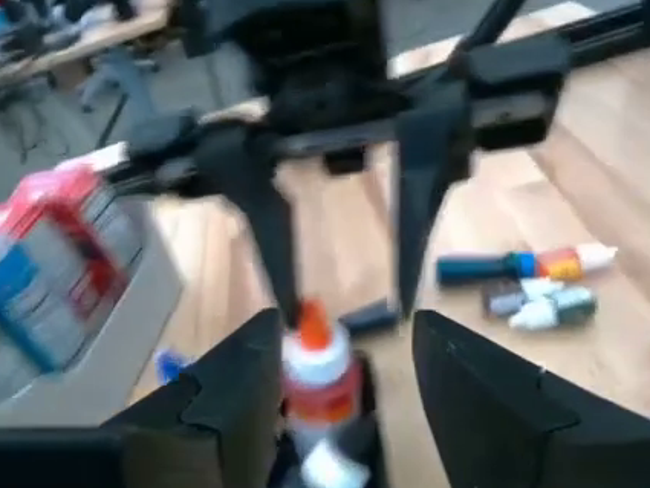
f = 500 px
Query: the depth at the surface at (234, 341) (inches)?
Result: About 3.4 in.
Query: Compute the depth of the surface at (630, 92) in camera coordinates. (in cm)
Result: Somewhere near 48.0 cm.
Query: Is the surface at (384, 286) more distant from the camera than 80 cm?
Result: no
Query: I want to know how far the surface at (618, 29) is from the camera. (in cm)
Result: The surface at (618, 29) sits about 54.8 cm away.
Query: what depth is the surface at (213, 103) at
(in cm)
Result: I'd estimate 296.4 cm.
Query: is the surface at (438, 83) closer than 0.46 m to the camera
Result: yes
